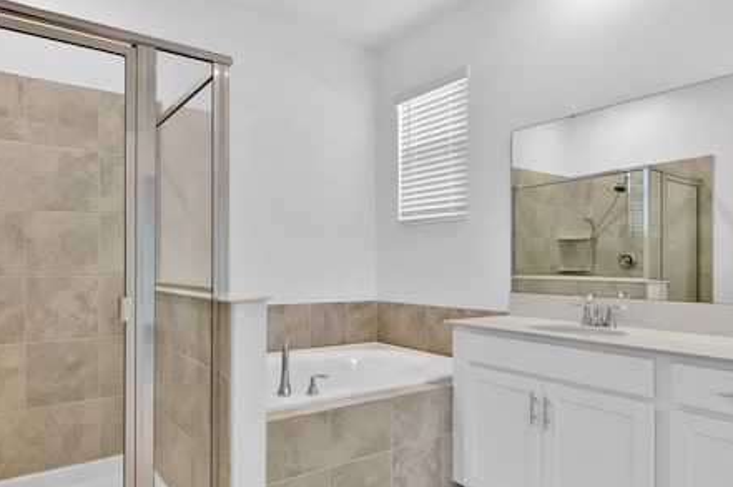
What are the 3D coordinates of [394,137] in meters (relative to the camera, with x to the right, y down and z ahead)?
(0.18, -0.74, 3.46)

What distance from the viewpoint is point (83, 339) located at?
216cm

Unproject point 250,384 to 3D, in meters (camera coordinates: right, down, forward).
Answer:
(-0.42, 0.50, 1.67)

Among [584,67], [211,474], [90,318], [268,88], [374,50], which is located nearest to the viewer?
[211,474]

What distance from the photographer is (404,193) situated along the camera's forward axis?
3.38 metres

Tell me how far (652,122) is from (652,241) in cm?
52

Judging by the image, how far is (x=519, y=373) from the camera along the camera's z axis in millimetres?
2126

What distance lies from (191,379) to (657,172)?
2.12 metres

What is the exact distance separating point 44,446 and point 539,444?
2.23 metres

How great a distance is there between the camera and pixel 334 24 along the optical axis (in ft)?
10.5

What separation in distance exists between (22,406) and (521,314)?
8.31ft

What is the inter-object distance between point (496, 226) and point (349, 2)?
1.59m

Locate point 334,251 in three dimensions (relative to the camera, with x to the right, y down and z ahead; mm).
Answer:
(-233, 62, 3336)

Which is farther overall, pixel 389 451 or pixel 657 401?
pixel 389 451

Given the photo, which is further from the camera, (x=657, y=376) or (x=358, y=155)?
(x=358, y=155)

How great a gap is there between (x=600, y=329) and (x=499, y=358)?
0.45 m

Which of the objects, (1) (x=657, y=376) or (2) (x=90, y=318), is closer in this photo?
(1) (x=657, y=376)

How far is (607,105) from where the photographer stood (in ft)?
7.97

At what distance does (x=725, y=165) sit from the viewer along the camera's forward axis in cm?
207

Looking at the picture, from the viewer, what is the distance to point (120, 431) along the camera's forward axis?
1619 millimetres

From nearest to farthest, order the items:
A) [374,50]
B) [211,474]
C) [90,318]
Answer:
[211,474], [90,318], [374,50]

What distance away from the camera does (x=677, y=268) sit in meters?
2.18

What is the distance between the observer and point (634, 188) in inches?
91.8
